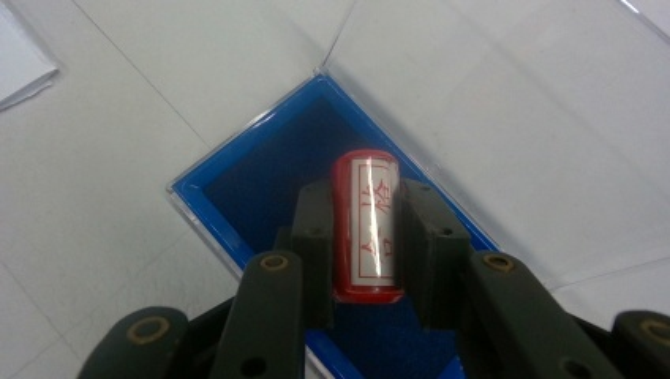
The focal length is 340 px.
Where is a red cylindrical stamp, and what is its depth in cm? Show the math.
Position in the image: (365, 177)
Opposite edges: (366, 150), (368, 302)
Size in pixels = √((368 - 366)² + (302 - 150)²) = 152 px
True size ≈ 4.1 cm
Distance from the camera = focal length × true size / size in pixels = 340 × 4.1 / 152 = 9.2 cm
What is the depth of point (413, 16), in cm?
18.8
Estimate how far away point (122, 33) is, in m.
0.168
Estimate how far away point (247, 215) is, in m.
0.137
